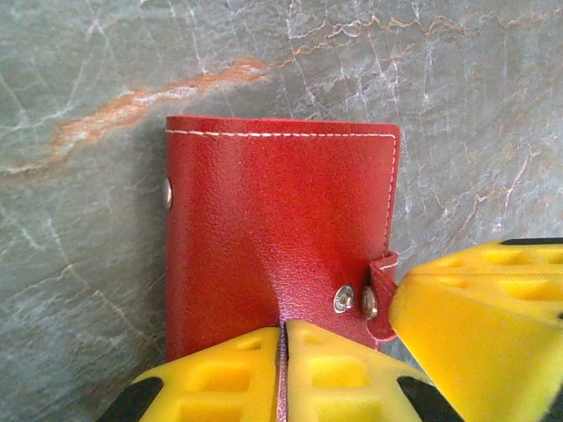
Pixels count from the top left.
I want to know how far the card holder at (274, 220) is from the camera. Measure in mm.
Roughly 84 millimeters.
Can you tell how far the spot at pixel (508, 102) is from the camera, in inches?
Roughly 7.7 inches.
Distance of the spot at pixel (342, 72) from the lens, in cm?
Roughly 11.0 centimeters.
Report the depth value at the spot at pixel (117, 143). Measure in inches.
Roughly 2.9 inches.
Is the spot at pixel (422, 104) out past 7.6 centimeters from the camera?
Yes.
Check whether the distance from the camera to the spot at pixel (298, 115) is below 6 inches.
Yes.
